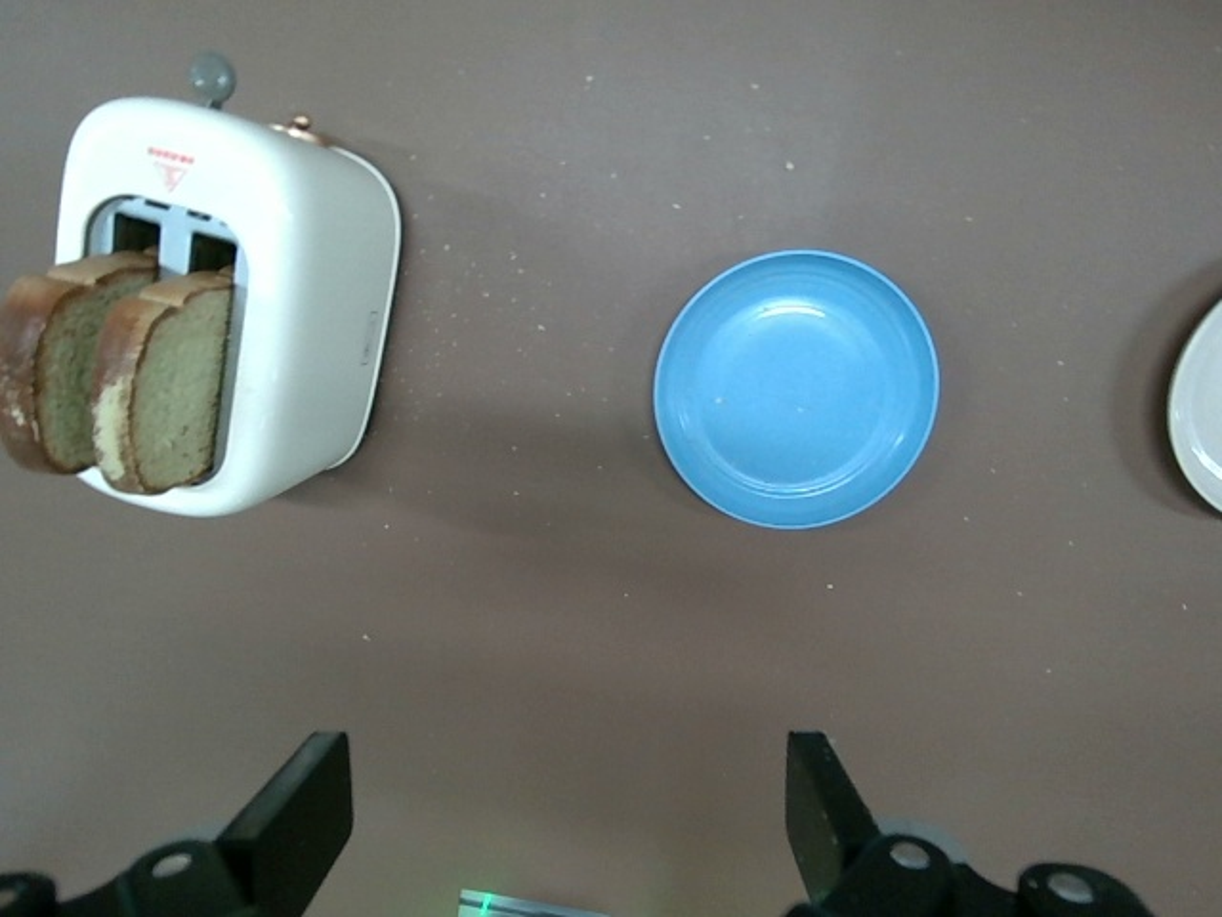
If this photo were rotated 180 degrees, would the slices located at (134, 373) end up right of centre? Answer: yes
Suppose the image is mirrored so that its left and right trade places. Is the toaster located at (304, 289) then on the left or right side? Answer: right
